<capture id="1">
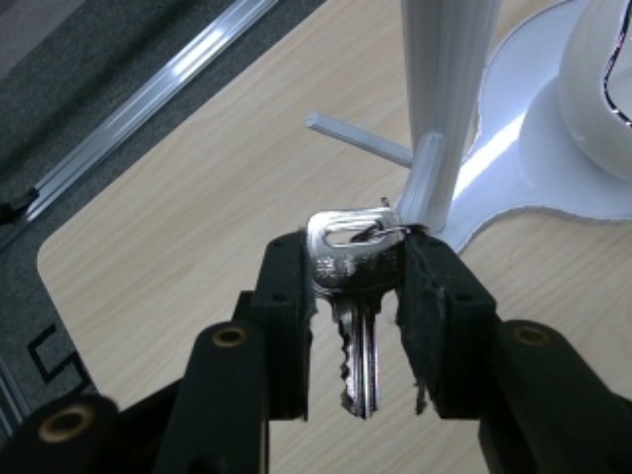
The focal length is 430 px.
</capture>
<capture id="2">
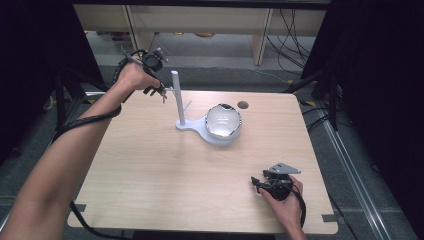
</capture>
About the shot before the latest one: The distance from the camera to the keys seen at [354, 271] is 108 mm.
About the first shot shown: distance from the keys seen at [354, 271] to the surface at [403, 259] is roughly 13 mm
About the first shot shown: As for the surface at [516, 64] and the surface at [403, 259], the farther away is the surface at [516, 64].
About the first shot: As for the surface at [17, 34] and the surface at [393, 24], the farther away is the surface at [17, 34].
